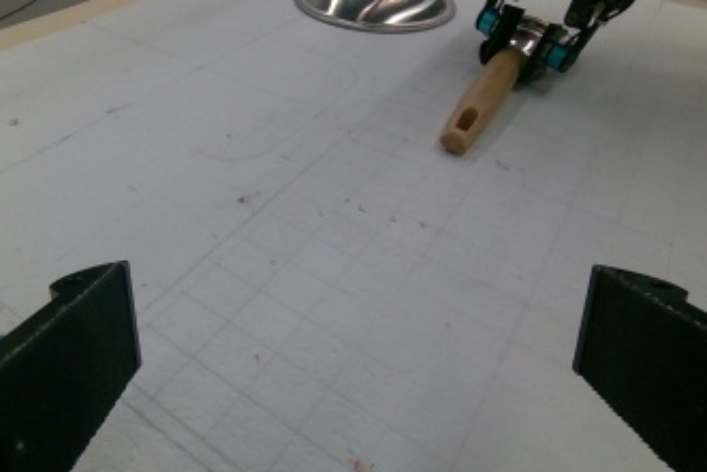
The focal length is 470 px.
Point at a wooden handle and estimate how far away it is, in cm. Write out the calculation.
Pixel: (481, 101)
Opposite edges: (469, 90), (497, 110)
Size in pixels = sqrt((497 - 469)**2 + (110 - 90)**2) = 34 px
Real size ~ 2.2 cm
Distance from the camera = focal length * real size / size in pixels = 470 * 2.2 / 34 = 30.4 cm
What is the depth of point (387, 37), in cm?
39.5
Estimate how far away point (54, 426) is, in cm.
6.8
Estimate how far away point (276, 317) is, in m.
0.18
